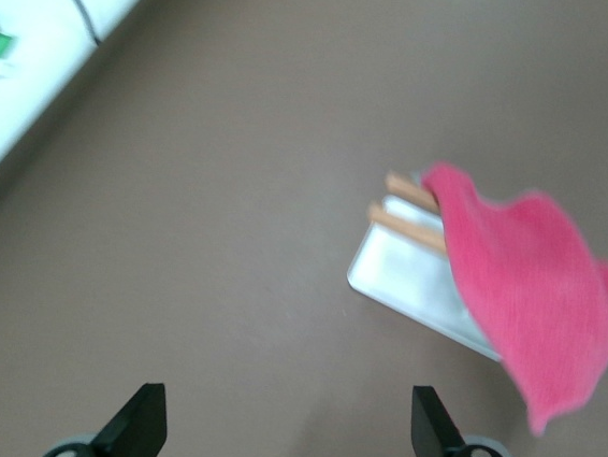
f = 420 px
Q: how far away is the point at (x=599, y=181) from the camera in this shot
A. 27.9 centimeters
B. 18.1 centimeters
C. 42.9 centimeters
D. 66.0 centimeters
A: C.
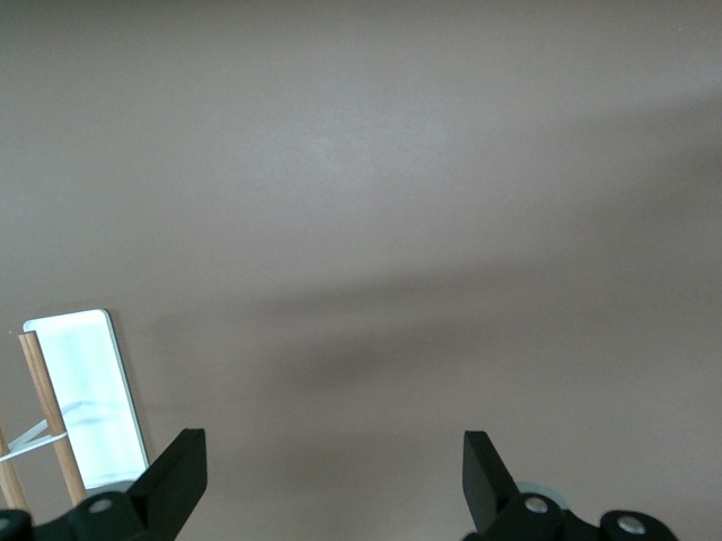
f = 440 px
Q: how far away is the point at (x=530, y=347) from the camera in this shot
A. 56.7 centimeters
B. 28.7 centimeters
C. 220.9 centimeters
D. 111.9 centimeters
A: A.
